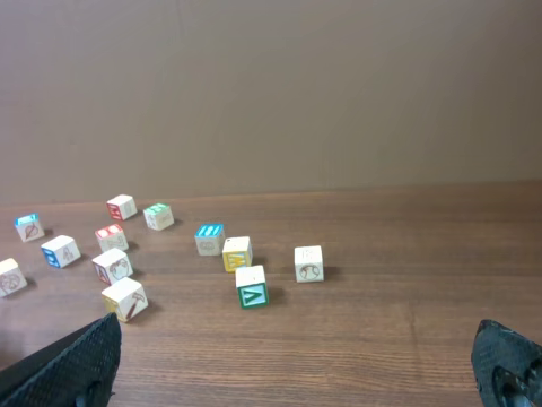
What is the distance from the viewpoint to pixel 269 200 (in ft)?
2.01

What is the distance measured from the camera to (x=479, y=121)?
0.54 meters

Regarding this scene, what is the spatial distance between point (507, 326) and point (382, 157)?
332mm

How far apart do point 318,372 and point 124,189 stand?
1.710ft

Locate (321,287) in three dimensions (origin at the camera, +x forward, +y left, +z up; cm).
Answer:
(39.2, -5.5, -9.1)

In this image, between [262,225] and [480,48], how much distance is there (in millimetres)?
399

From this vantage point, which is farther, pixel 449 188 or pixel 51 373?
pixel 449 188

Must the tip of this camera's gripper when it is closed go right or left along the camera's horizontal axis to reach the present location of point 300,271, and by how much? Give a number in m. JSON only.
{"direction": "right", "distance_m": 0.027}

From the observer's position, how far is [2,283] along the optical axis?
45.8 cm

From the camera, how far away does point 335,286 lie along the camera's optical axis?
39.1 cm

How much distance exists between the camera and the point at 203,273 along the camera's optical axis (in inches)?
17.68

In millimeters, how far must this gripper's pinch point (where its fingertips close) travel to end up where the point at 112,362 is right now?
47

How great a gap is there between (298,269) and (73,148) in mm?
487

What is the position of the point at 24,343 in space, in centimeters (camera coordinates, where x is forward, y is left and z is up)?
(38.0, 24.4, -13.9)

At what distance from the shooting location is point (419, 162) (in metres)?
0.58

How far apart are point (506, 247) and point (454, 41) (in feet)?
0.96

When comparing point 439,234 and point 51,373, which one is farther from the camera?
point 439,234

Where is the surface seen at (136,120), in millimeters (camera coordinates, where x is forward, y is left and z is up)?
(623, 222, 138)

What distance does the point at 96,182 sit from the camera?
0.69 m

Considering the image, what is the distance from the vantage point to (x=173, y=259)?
485mm

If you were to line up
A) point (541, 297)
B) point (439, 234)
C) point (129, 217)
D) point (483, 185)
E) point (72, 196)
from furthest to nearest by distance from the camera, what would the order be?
point (72, 196)
point (129, 217)
point (483, 185)
point (439, 234)
point (541, 297)

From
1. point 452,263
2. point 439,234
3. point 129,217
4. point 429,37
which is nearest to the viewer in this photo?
point 452,263

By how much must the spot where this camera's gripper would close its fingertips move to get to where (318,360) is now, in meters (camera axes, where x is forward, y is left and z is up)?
(0.214, -0.035, -0.098)

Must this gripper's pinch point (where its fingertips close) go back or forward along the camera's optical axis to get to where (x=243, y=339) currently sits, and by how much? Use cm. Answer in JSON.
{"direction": "forward", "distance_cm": 24.8}

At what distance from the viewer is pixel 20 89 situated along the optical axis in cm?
62.9

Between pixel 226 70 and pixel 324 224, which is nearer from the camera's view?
pixel 324 224

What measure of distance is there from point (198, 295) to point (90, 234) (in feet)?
0.88
